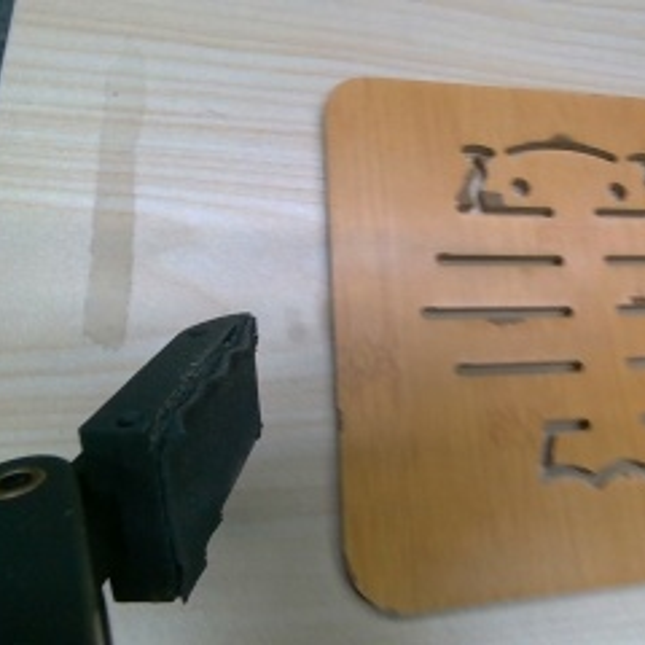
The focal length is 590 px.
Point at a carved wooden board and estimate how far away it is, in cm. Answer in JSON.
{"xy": [552, 219], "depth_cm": 16.8}
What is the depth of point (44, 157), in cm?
14.3
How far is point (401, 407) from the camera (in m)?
0.141
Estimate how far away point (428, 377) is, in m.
0.145
